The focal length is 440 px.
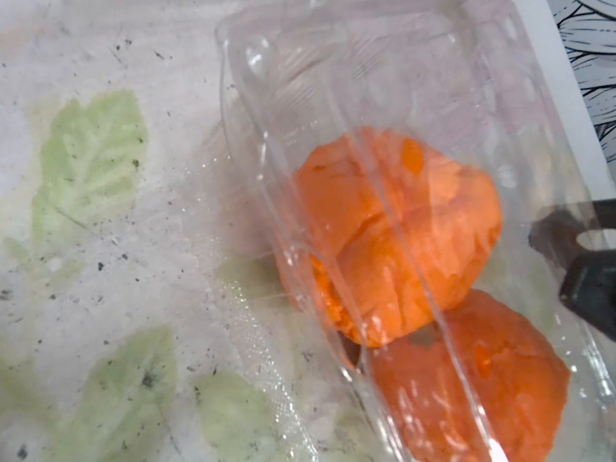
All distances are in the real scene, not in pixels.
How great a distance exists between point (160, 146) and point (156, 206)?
19mm

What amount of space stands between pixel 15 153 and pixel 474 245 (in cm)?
14.1

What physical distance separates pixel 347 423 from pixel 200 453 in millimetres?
61

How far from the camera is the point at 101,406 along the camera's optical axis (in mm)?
102

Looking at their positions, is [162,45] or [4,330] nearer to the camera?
[4,330]

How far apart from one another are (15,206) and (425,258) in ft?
0.385

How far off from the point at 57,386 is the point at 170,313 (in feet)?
0.116

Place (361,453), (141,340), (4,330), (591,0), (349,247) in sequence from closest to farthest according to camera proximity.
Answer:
1. (4,330)
2. (141,340)
3. (349,247)
4. (361,453)
5. (591,0)

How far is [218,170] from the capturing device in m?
0.144

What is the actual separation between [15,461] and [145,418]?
3.2cm

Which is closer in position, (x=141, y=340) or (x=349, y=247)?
(x=141, y=340)

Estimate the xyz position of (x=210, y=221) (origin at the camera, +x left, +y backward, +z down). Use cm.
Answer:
(3.2, -13.8, -0.3)

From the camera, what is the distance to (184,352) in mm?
122

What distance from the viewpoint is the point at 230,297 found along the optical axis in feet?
0.450

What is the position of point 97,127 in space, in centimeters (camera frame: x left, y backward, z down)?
(6.0, -11.8, -2.8)

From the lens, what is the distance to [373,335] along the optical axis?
134 mm

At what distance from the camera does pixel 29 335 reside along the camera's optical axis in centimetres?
9.4

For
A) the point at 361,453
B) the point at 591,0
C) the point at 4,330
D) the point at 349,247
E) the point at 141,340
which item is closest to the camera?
the point at 4,330

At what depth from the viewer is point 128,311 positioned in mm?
113

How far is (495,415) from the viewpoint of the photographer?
14.7cm

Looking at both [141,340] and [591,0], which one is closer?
[141,340]

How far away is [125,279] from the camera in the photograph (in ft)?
0.375

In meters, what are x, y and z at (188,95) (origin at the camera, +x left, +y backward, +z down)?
(0.040, -0.143, -0.042)
